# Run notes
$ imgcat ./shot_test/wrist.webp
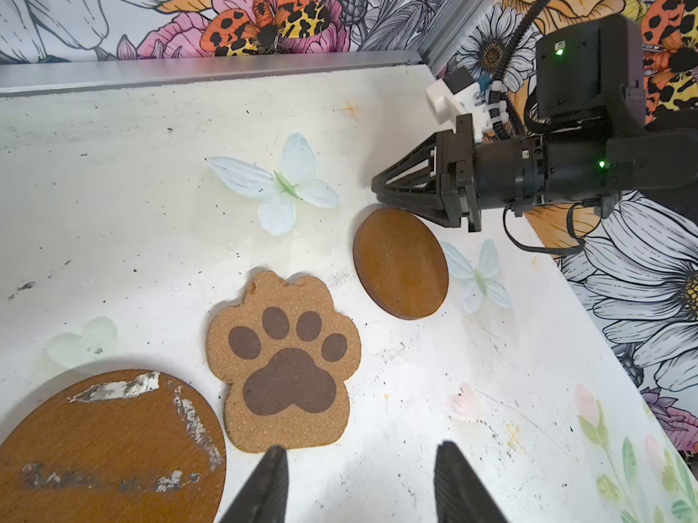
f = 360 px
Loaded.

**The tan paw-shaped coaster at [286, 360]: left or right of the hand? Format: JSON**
{"answer": "left"}

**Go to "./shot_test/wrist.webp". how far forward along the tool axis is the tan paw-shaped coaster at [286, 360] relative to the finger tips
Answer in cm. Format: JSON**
{"answer_cm": 14.7}

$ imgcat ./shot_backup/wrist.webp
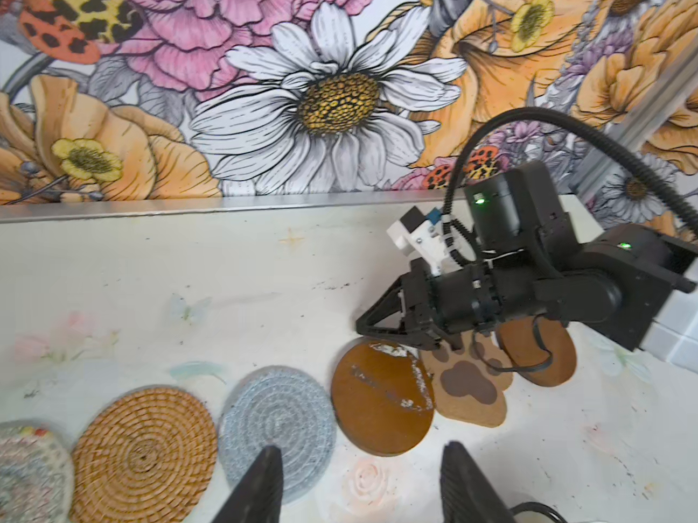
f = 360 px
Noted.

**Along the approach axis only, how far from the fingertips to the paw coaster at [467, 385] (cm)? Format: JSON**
{"answer_cm": 24.3}

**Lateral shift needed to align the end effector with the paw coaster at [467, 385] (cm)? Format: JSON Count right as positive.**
{"right_cm": 12.0}

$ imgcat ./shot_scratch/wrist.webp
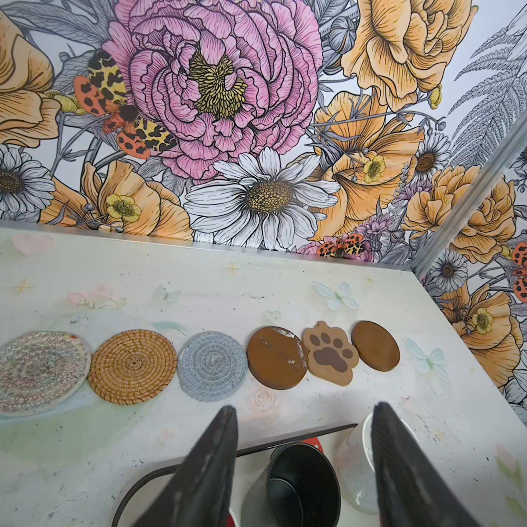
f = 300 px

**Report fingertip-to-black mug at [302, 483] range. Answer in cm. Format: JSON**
{"answer_cm": 33.4}

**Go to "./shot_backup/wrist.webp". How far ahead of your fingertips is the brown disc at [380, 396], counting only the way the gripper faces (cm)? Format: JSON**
{"answer_cm": 21.0}

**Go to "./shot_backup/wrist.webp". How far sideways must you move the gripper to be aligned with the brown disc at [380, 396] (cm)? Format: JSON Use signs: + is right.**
{"right_cm": 2.0}

